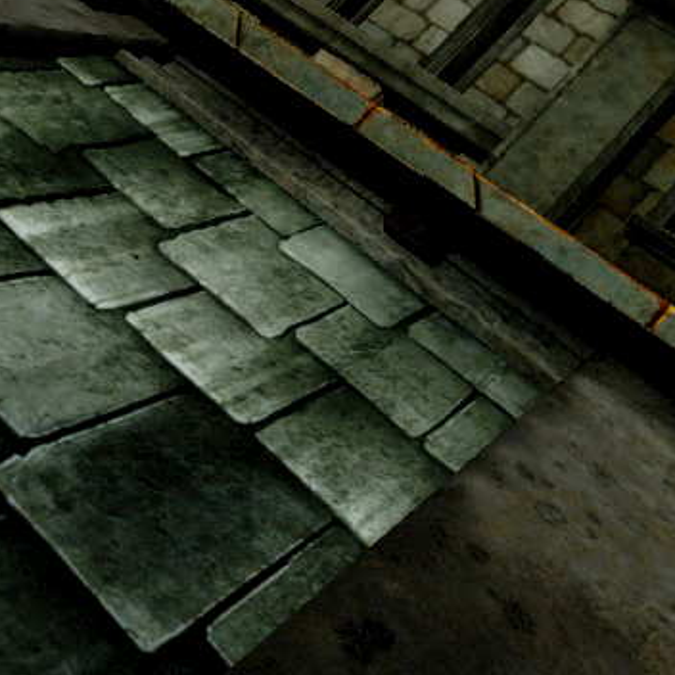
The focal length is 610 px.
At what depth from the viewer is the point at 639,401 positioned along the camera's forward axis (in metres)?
1.93

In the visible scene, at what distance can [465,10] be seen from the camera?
5.06 meters

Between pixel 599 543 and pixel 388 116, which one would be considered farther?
pixel 388 116

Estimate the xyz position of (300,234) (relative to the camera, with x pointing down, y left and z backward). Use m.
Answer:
(-0.33, 0.12, -2.16)

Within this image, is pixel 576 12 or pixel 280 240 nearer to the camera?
pixel 280 240

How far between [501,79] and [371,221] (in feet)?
9.52

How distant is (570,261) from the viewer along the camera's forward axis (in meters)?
2.07

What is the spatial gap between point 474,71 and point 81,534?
181 inches

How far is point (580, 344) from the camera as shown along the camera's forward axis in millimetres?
2181

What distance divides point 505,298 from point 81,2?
2.25m

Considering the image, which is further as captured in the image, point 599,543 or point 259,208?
point 259,208

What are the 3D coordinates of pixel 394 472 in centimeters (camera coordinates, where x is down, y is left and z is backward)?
(34, -14, -149)

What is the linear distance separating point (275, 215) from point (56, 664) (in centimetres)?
159

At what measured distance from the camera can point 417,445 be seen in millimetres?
1595

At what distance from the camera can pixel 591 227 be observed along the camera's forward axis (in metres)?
4.20

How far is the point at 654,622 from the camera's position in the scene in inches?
46.4

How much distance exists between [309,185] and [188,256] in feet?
2.36

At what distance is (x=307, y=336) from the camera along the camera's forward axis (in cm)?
179

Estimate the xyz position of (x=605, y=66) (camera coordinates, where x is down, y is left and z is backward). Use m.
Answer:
(-1.66, -1.69, -4.02)

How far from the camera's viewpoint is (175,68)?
297 centimetres

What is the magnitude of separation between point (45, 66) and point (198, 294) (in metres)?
1.36

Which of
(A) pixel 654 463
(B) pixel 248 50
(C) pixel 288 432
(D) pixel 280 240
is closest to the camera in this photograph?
(C) pixel 288 432

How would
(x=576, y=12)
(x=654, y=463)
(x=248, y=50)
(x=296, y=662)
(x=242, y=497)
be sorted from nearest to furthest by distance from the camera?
(x=296, y=662), (x=242, y=497), (x=654, y=463), (x=248, y=50), (x=576, y=12)
